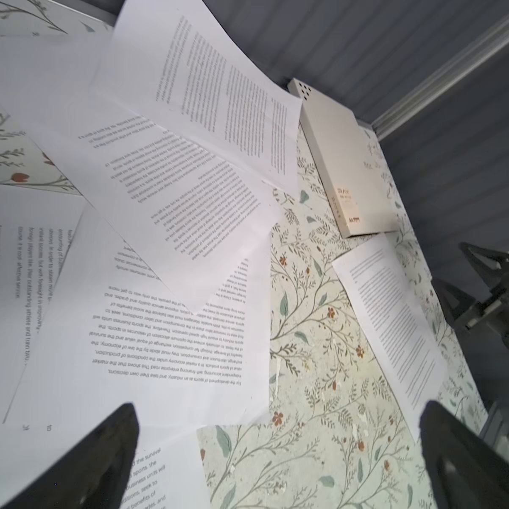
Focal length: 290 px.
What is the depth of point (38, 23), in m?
0.292
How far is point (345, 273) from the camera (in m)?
0.482
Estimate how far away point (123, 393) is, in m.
0.231
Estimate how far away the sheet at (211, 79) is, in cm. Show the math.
Real size ≈ 30.3 cm
Edge pixels: (114, 28), (298, 125)
Size in the image = sqrt((298 - 114)^2 + (125 - 28)^2) = 208 px
Depth = focal length * real size / size in the image = 290 * 30.3 / 208 = 42.2 cm
